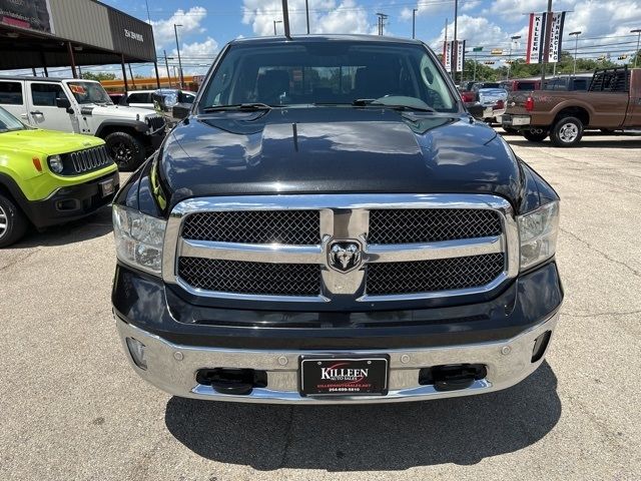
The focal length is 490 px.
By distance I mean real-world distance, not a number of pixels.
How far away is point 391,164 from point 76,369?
2.25 m

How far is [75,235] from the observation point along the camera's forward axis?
5.70m

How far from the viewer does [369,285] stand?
6.24ft

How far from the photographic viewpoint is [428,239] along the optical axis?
1885 millimetres

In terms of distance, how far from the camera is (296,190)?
1806 millimetres

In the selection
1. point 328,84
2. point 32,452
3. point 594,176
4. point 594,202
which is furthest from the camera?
point 594,176

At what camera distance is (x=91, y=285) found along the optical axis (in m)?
4.18

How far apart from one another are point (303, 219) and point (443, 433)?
131cm

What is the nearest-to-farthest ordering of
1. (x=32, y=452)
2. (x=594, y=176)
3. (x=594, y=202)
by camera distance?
1. (x=32, y=452)
2. (x=594, y=202)
3. (x=594, y=176)

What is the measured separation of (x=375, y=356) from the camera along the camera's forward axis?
1.82m

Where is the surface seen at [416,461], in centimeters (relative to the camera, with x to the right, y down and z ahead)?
(43, 99, 218)

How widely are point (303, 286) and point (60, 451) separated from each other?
1.41 meters

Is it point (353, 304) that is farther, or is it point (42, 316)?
point (42, 316)

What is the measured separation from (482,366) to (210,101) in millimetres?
2337

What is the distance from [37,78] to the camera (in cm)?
968

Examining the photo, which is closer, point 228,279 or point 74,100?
point 228,279

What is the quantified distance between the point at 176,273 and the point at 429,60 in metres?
2.58

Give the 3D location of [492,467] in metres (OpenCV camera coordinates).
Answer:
(0.75, 0.99, 2.14)

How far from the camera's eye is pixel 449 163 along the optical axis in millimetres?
1985

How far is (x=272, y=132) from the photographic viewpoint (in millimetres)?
2324

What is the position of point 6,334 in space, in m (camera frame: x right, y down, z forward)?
(-2.15, 0.64, 3.34)

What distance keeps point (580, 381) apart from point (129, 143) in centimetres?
934
